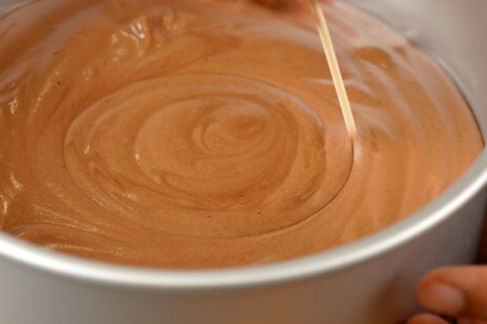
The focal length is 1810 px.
The photo places the wooden skewer at a depth of 60.8 cm.
